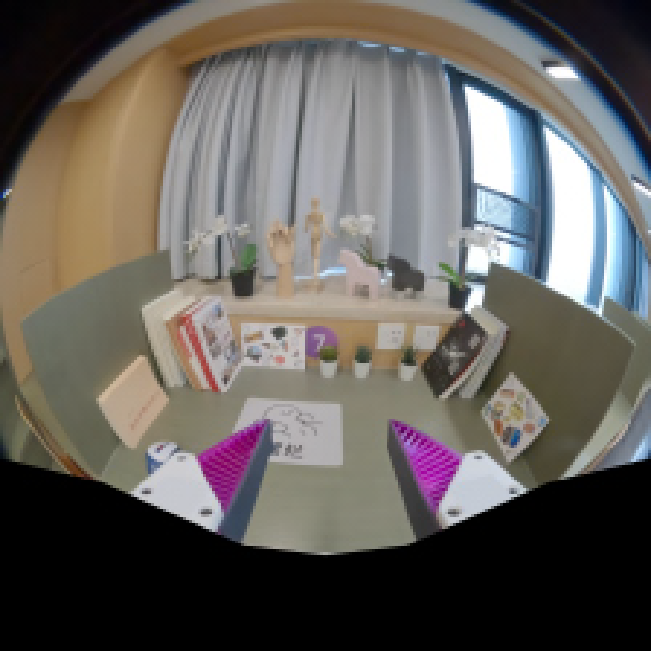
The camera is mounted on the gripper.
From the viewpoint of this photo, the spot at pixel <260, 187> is 91.9 cm away.
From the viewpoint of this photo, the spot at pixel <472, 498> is 6.1 cm away.
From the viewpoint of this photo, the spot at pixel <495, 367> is 62.0 cm away.
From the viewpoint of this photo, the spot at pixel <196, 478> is 7.8 cm away.
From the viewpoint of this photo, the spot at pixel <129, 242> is 77.4 cm away.
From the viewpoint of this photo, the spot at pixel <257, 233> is 99.7 cm away.
